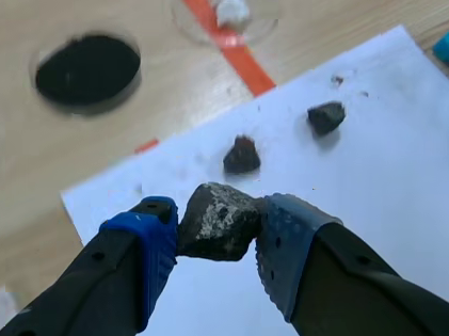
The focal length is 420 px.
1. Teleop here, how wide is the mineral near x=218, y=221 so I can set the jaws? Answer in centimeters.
About 2.4 centimeters
